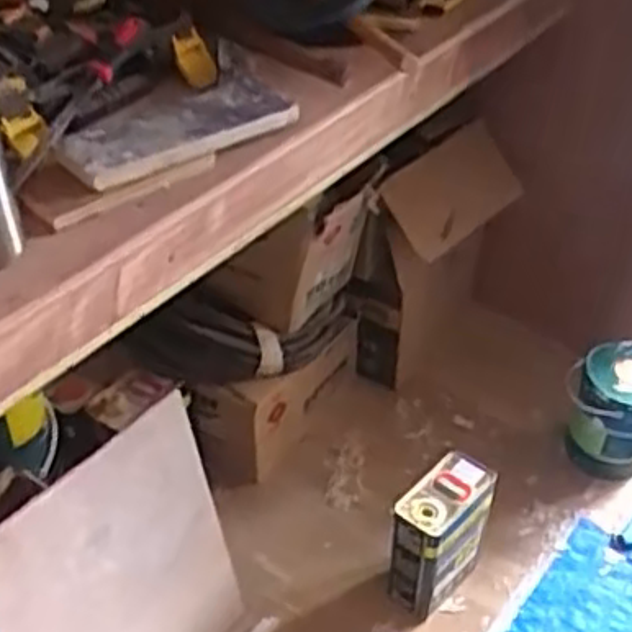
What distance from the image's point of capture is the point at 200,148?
106.7 centimetres

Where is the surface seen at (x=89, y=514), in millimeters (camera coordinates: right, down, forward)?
(-281, 249, 1206)

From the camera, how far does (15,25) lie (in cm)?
115.1

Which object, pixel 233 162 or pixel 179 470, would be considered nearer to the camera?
pixel 233 162

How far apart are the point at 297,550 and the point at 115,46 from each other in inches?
32.89

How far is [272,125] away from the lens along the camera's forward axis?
109.5cm

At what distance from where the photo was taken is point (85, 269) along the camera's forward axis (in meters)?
0.957

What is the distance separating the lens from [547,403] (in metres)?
1.834

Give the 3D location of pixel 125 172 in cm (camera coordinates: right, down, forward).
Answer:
(-19.1, -14.2, 102.4)

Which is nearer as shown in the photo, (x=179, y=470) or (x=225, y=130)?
(x=225, y=130)

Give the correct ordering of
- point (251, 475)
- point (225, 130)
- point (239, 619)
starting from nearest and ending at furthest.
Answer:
point (225, 130) < point (239, 619) < point (251, 475)

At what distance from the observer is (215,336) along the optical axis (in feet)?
5.167

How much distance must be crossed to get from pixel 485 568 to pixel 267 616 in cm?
37.3

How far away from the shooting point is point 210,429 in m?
1.744

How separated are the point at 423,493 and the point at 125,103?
0.703m

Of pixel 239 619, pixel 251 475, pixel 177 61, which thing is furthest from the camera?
pixel 251 475

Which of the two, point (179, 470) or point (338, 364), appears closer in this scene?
point (179, 470)

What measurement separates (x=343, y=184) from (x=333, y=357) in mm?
455

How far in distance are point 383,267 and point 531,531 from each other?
53.9 cm

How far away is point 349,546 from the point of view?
5.108ft

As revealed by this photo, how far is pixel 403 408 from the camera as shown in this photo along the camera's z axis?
6.147ft

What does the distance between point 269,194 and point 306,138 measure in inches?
2.93

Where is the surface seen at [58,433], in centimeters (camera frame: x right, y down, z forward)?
(-40.1, 18.6, 153.4)
